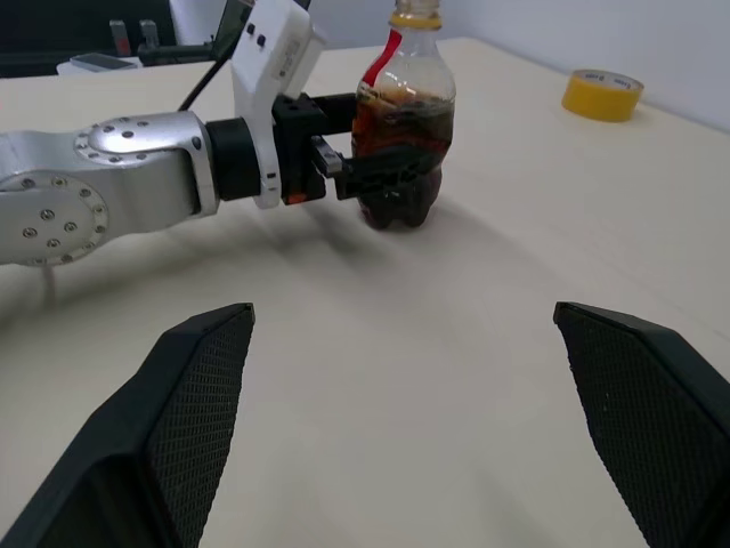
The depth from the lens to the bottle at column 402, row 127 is 29 cm.
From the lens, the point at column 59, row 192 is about 22 cm away.
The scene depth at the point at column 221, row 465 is 8 cm.
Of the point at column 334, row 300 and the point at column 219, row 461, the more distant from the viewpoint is the point at column 334, row 300.
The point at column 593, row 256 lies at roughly 36 cm from the camera.
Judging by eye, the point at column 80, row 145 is 24 cm from the camera.
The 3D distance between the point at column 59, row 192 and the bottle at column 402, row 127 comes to 20 cm.
